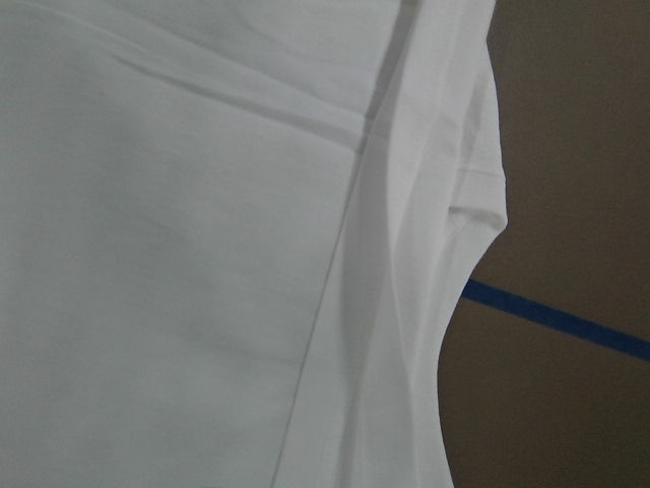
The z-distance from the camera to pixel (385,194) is twenty-two centimetres.
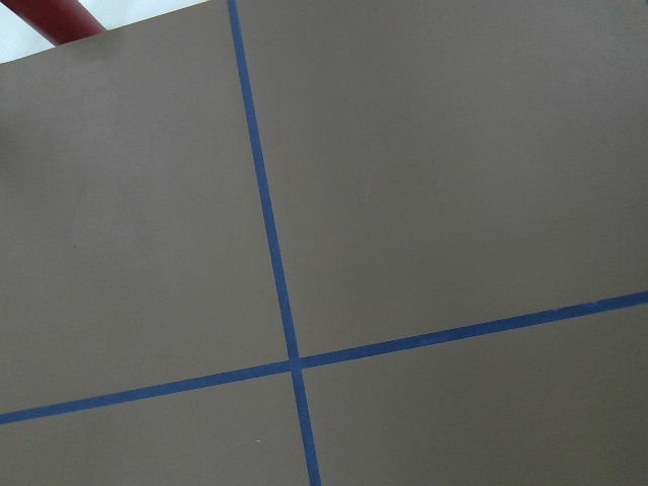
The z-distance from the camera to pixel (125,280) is forty-seven centimetres.
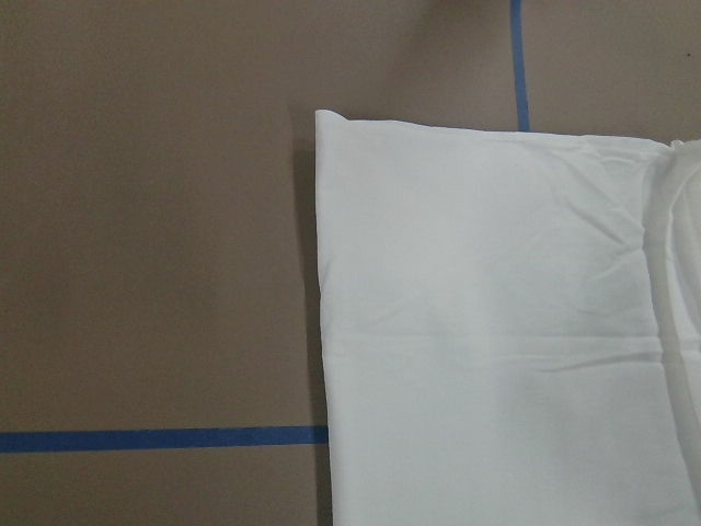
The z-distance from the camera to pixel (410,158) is thirty-five centimetres.
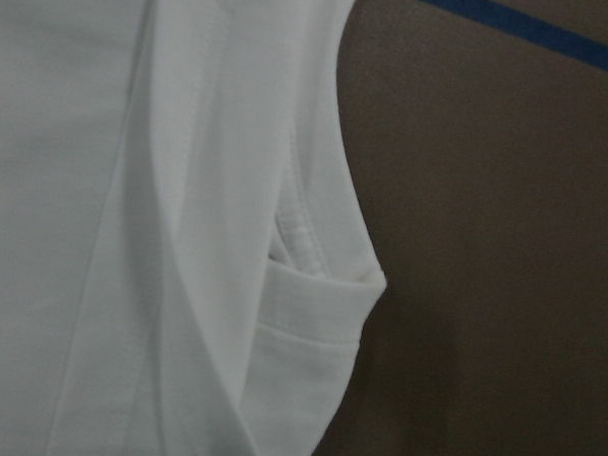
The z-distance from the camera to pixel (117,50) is fourteen centimetres.
